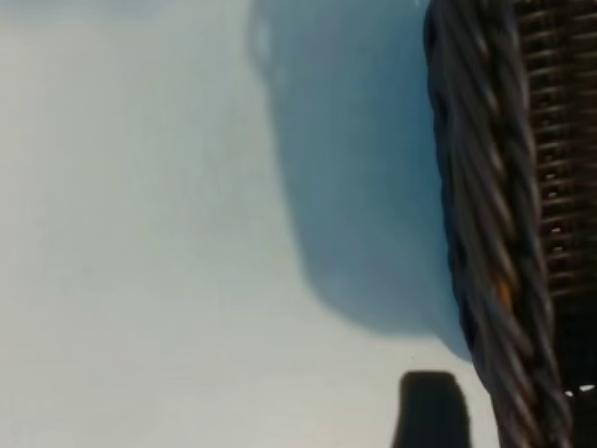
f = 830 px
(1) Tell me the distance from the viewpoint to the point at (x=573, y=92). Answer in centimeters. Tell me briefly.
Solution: 30.4 centimeters from the camera.
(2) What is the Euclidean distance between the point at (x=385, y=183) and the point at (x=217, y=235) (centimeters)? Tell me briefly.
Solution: My estimate is 6.4 centimeters.
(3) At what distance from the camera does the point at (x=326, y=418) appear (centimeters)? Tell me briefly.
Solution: 30.0 centimeters.
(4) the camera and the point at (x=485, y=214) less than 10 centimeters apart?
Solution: no
